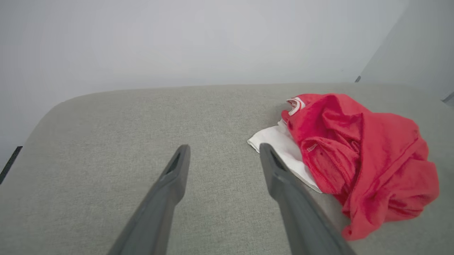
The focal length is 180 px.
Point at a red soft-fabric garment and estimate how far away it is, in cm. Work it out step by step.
Pixel: (364, 149)
Edge pixels: (335, 94), (398, 220)
Span in the image = √((398 − 335)² + (220 − 94)²) = 141 px
Physical span ≈ 19.1 cm
Distance = focal length × physical span ÷ span in the image = 180 × 19.1 ÷ 141 = 24.4 cm
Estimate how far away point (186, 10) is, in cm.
41.4
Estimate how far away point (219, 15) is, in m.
0.438
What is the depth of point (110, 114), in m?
0.338
